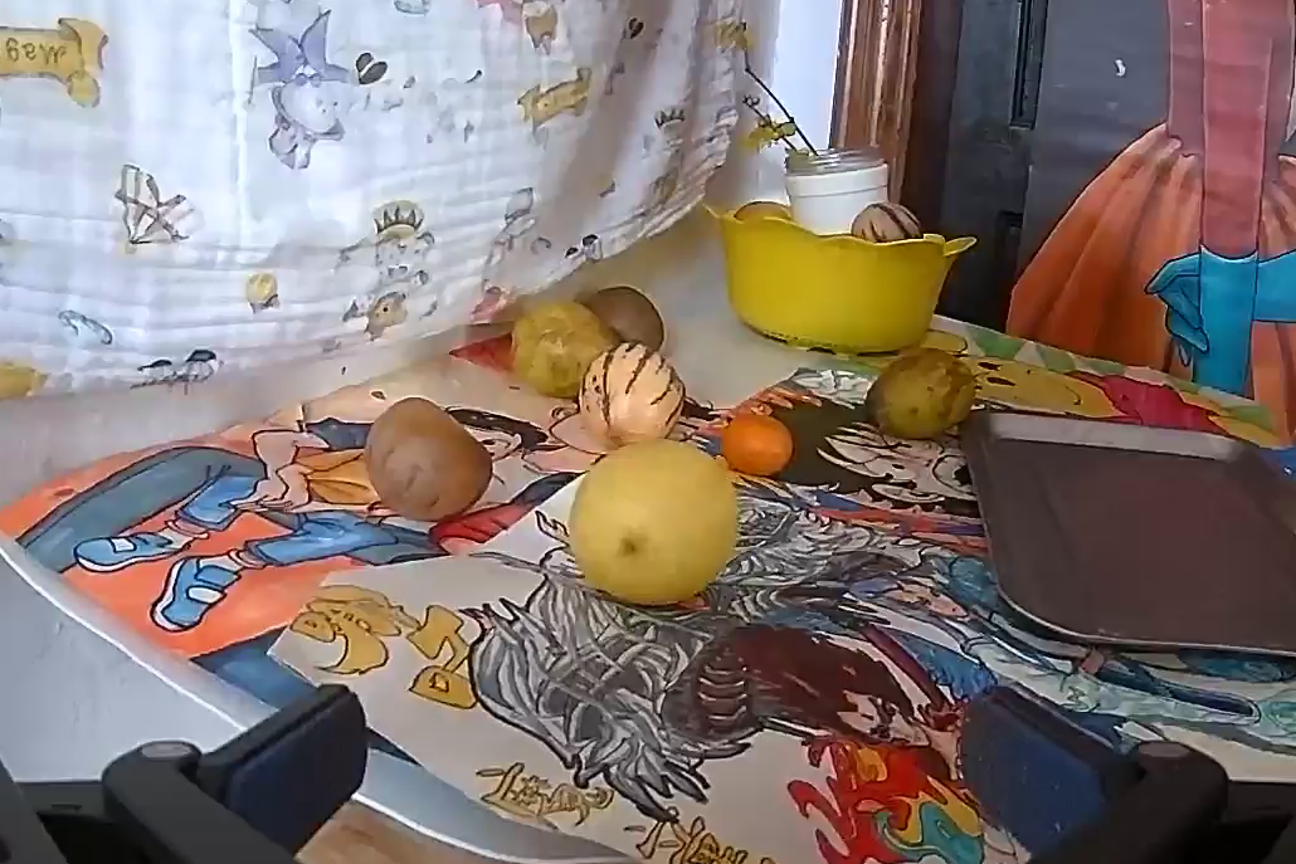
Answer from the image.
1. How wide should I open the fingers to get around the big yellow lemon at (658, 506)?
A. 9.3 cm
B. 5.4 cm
B
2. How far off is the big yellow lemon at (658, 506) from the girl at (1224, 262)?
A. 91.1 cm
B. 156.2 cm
A
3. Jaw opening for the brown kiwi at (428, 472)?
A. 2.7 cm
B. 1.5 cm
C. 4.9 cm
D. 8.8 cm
C
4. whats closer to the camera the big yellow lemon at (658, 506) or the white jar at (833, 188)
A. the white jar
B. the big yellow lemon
B
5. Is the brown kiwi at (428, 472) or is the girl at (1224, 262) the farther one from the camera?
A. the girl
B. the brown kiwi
A
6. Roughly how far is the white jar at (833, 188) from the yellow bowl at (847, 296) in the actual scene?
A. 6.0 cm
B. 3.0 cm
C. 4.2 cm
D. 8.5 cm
D
